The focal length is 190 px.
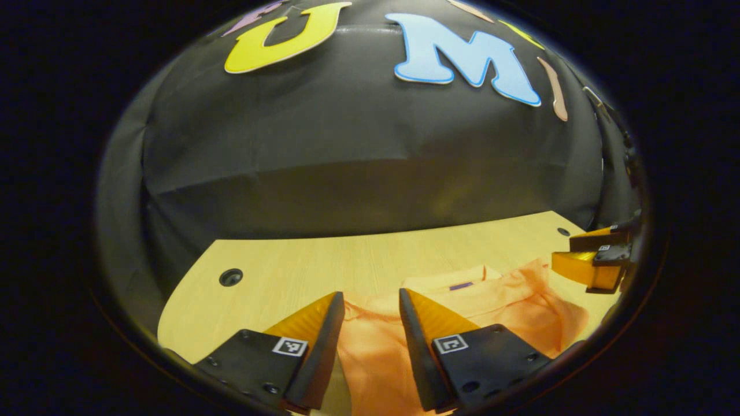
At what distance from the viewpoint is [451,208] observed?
40.0 centimetres

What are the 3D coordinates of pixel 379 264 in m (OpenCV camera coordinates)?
(0.016, 0.103, 0.314)

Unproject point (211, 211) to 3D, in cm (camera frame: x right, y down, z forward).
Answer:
(-42.6, -0.6, 36.2)

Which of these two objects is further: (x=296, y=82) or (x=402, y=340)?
(x=296, y=82)

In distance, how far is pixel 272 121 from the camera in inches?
11.56

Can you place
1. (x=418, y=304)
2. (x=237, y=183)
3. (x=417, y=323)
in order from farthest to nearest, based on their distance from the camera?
(x=237, y=183) → (x=418, y=304) → (x=417, y=323)

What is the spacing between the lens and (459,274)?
0.267 metres

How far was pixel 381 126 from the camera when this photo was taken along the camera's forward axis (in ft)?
1.035

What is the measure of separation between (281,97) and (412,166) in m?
0.320

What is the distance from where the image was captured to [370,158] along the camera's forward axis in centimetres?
33.7

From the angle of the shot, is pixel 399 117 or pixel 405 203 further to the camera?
pixel 405 203

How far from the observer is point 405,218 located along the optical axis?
15.84 inches

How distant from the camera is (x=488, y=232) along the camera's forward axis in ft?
1.266

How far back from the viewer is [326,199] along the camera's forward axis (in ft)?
1.213

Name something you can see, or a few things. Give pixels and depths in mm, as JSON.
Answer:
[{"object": "tabletop", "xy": [324, 260], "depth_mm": 326}, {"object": "orange shirt", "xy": [497, 306], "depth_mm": 188}]

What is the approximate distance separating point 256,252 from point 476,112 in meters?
0.586

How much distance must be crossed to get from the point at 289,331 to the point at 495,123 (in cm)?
50.7

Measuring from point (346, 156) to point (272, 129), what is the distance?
172mm
